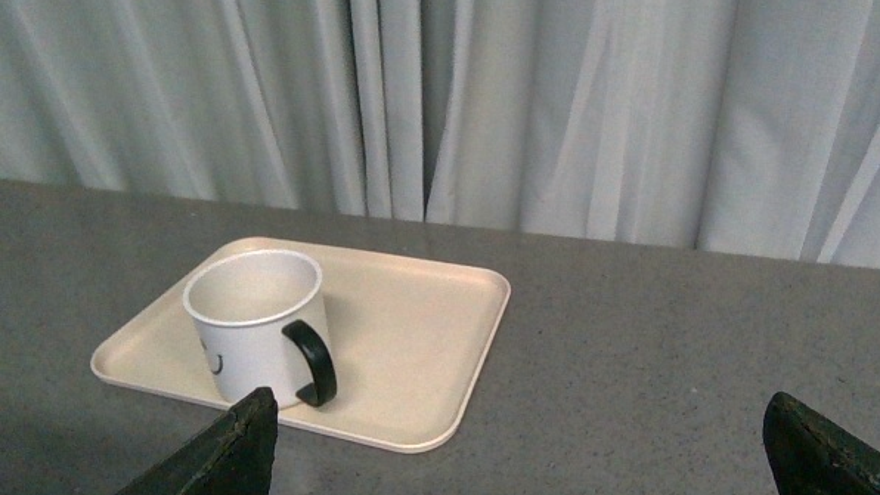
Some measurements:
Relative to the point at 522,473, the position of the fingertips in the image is higher.
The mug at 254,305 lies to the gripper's left.
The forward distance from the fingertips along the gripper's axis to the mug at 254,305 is 12.2 inches.
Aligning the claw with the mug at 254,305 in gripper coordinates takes 7.1 inches left and 7.1 inches down.
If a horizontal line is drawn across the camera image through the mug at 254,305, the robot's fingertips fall below it.
